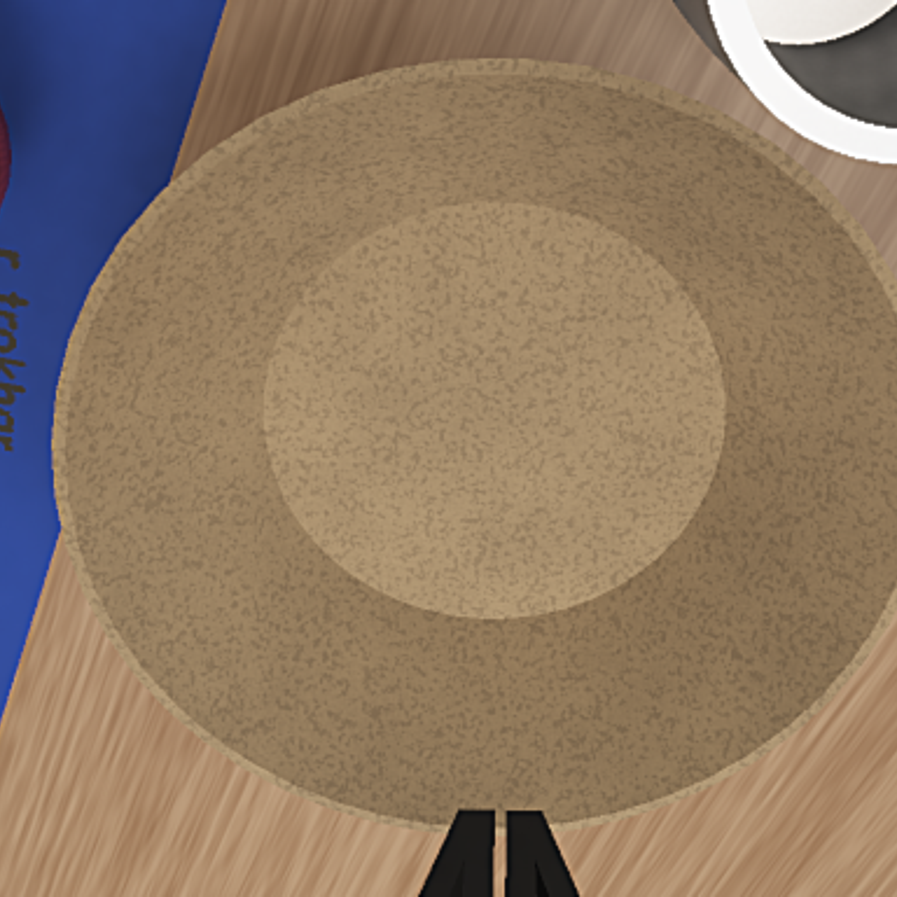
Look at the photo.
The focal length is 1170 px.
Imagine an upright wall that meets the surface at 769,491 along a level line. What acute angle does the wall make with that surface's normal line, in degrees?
49 deg
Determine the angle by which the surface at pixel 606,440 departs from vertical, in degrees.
90 deg
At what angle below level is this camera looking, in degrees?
63 deg
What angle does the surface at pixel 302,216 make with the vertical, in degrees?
40 deg
